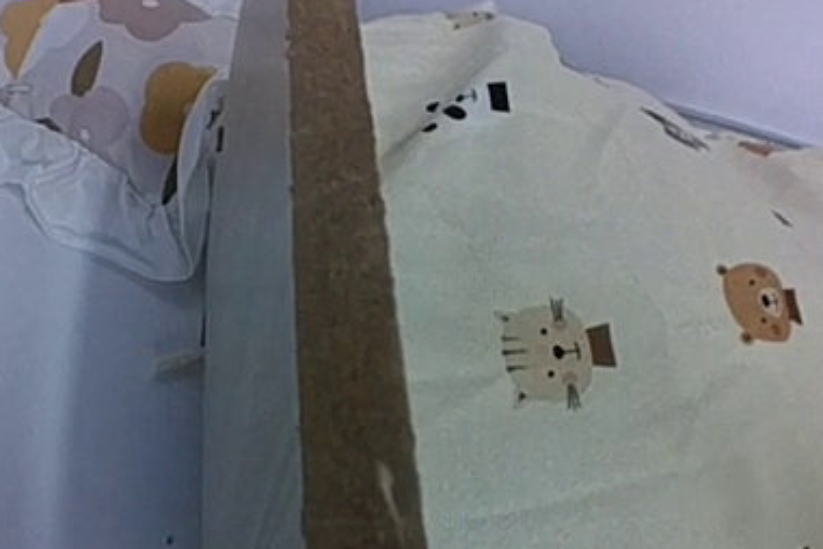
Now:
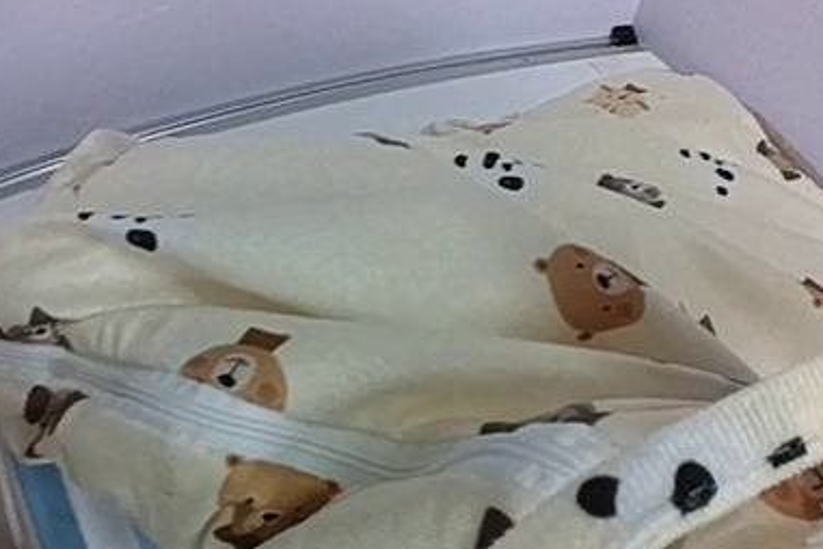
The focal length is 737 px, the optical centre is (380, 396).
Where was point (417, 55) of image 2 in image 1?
[685, 100]
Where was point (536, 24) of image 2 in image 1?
[784, 116]
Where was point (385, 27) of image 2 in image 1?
[672, 64]
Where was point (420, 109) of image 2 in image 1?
hidden
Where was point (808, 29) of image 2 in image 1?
out of view
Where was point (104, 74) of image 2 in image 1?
out of view
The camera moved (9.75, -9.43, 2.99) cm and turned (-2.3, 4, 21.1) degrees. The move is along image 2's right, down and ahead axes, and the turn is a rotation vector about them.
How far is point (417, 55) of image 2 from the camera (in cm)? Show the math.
Match in image 1: (685, 100)
Lens distortion: too large to triangulate
Depth by eye ≈ 64.7 cm
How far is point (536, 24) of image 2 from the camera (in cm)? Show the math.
Match in image 1: (784, 116)
Lens distortion: too large to triangulate
Depth by eye ≈ 68.5 cm
